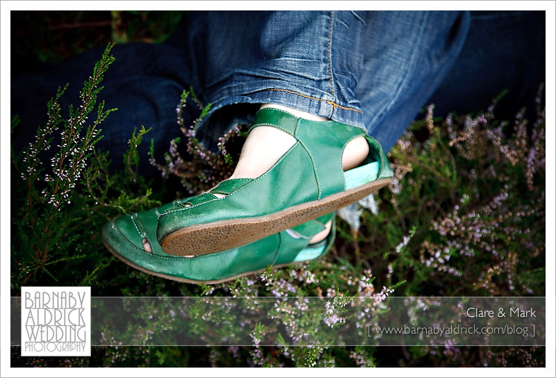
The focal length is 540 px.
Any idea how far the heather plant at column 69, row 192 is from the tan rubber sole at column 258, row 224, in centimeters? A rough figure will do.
19 centimeters
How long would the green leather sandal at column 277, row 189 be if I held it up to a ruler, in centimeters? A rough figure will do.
24 centimeters
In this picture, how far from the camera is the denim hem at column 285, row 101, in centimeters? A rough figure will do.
56 centimeters
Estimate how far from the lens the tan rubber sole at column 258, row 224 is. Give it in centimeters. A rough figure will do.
53 centimeters
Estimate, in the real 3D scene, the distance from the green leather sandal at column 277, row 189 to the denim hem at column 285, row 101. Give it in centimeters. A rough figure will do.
9 centimeters
